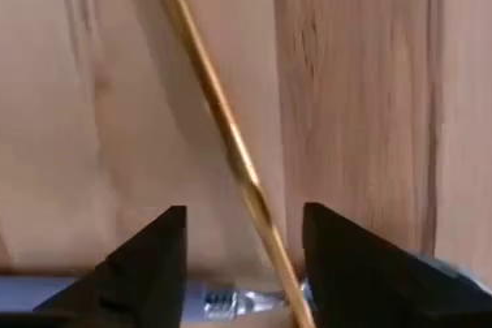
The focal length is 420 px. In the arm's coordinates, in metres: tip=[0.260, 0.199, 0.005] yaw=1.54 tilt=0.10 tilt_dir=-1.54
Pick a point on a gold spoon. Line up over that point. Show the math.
Gold spoon: pixel (219, 123)
Going straight down, the gripper lands at: (247, 199)
Offset right in the picture ≈ -0.008 m
Offset up in the picture ≈ 0.023 m
Picture right, in the arm's axes = (cos(yaw), sin(yaw)) = (cos(1.54), sin(1.54)) = (0.031, 1.000)
Picture up, in the arm's axes = (-sin(yaw), cos(yaw)) = (-1.000, 0.031)
Move = offset right × picture right + offset up × picture up = -0.008 × (0.031, 1.000) + 0.023 × (-1.000, 0.031) = (-0.023, -0.007) m
Goal = tip + move = (0.260, 0.199) + (-0.023, -0.007) = (0.237, 0.192) m
Distance to move = √((-0.023)² + (-0.007)²) = 0.024 m
Lined up already (within 0.02 m)? 0.024 ≥ 0.02, so no
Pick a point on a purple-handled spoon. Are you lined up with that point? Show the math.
Purple-handled spoon: pixel (17, 297)
Going straight down, the gripper lands at: (247, 199)
Offset right in the picture ≈ -0.070 m
Offset up in the picture ≈ -0.034 m
Picture right, in the arm's axes = (cos(yaw), sin(yaw)) = (cos(1.54), sin(1.54)) = (0.031, 1.000)
Picture up, in the arm's axes = (-sin(yaw), cos(yaw)) = (-1.000, 0.031)
Move = offset right × picture right + offset up × picture up = -0.070 × (0.031, 1.000) + (-0.034) × (-1.000, 0.031) = (0.032, -0.071) m
Goal = tip + move = (0.260, 0.199) + (0.032, -0.071) = (0.292, 0.128) m
Distance to move = √(0.032² + (-0.071)²) = 0.078 m
Lined up (within 0.02 m)? 0.078 ≥ 0.02, so no
